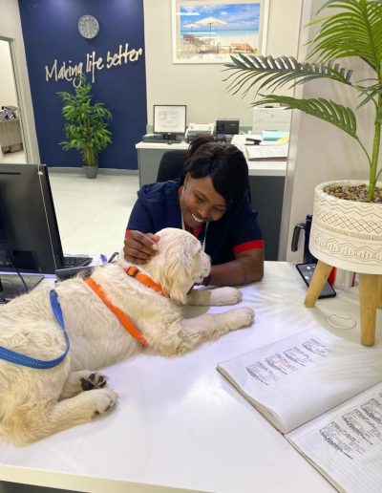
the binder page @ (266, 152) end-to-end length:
0.9ft.
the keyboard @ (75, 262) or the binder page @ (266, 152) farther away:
The binder page.
